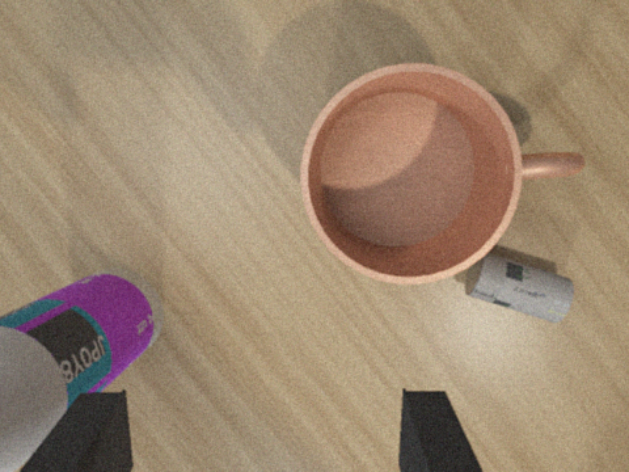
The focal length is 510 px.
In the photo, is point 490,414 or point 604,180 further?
point 490,414

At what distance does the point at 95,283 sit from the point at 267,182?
4.27 inches

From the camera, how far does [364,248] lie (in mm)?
261

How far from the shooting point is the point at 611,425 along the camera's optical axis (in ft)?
0.976

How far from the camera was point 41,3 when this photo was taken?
11.25 inches

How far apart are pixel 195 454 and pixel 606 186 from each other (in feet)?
0.960

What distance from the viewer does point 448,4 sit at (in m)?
0.268

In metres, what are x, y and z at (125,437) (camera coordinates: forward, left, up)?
(0.118, 0.044, -0.047)

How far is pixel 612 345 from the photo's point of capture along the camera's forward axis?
290mm

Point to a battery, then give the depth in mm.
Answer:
(519, 287), 263 mm

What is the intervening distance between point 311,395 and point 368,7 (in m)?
0.226

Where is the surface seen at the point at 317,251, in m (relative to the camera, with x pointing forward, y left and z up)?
(0.295, -0.002, -0.009)

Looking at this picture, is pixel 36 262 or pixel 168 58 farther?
pixel 36 262

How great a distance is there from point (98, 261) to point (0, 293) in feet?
0.222

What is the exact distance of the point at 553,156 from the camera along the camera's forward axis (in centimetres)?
21.3

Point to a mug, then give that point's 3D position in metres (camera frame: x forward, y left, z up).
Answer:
(417, 173), at (0.279, -0.057, 0.035)

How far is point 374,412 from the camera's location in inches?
12.15

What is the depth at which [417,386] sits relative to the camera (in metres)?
0.304

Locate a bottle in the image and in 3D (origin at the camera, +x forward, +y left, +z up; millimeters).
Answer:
[22,373], at (188, 108, -51)
